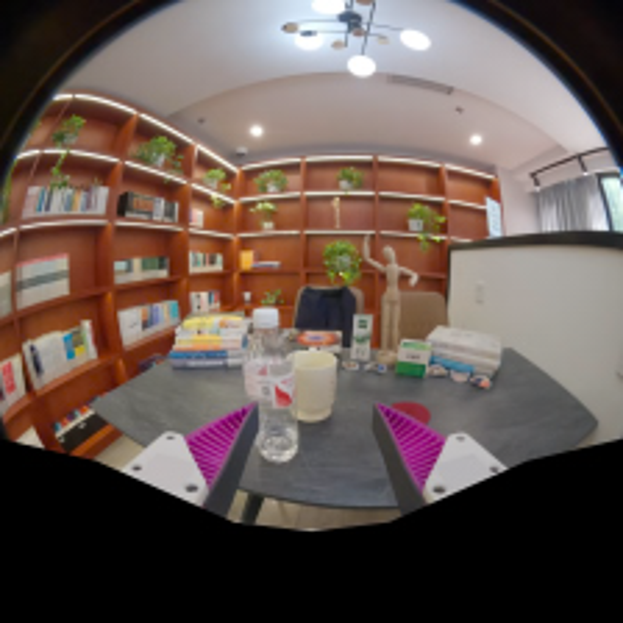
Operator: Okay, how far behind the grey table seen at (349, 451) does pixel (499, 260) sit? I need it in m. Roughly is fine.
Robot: About 0.5 meters
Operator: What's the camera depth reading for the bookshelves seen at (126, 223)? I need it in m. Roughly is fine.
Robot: About 1.2 meters
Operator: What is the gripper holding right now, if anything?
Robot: Nothing visible; its jaws are open.
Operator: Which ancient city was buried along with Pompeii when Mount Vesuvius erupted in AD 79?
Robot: Herculaneum was also buried by that eruption of Vesuvius.
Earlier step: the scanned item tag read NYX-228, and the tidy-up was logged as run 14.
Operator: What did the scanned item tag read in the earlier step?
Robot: The scanned item tag read NYX-228.
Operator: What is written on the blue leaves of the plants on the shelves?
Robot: The plants' leaves are green, not blue, and no writing can be seen on them.
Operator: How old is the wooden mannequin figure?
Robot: The photo can't show how old the mannequin is, so I can't tell.
